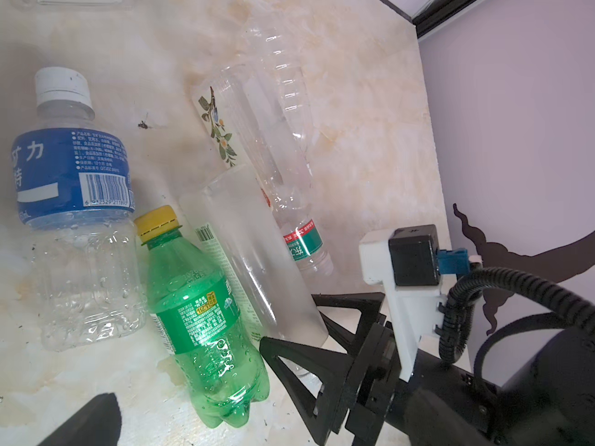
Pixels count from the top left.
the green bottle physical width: 5.6 centimeters
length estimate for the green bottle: 16.3 centimeters
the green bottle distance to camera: 21.0 centimeters
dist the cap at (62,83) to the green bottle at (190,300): 15.2 centimeters
